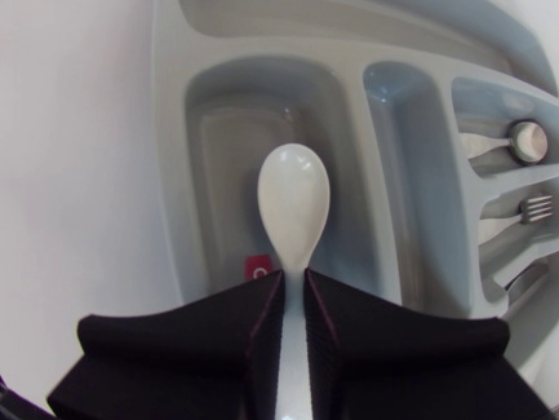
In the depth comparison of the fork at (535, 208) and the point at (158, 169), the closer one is the point at (158, 169).
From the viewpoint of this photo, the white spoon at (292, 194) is 103 millimeters away.
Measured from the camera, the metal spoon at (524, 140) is 194 millimeters away.
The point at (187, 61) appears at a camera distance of 86 millimeters.
